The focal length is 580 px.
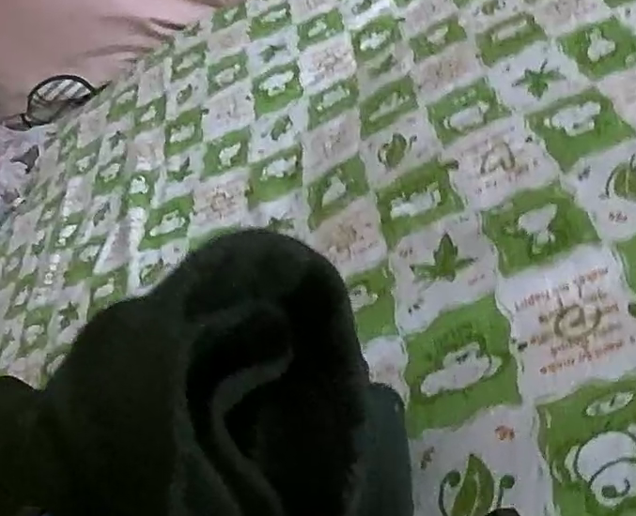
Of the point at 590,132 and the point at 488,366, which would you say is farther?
the point at 590,132

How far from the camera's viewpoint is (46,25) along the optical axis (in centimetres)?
53.9

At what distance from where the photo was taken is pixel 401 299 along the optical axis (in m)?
0.220

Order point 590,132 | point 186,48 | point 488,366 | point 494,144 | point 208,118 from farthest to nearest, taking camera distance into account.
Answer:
point 186,48
point 208,118
point 494,144
point 590,132
point 488,366

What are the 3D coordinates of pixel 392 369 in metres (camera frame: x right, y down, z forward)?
(0.027, 0.039, 0.201)

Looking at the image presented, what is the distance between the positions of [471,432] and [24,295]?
386 millimetres

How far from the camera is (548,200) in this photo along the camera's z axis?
0.212 metres

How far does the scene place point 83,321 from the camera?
0.353 metres

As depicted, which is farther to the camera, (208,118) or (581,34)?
(208,118)

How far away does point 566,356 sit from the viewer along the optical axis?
6.46 inches

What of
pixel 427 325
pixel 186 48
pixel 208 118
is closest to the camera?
pixel 427 325

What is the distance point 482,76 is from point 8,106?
0.557 meters

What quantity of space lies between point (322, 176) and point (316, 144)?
37 mm

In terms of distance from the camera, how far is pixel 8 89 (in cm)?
59.4

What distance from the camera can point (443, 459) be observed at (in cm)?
16.4

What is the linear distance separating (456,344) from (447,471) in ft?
0.153

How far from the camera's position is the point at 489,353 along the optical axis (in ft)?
0.596

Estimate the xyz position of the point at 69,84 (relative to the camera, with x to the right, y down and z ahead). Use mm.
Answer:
(-269, -203, 585)

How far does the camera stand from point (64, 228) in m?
0.450

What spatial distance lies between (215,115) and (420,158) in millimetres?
206

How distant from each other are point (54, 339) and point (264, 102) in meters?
0.224

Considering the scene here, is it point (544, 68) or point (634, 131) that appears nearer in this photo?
point (634, 131)

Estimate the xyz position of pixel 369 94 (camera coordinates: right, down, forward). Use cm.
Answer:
(3.3, -10.4, 35.5)
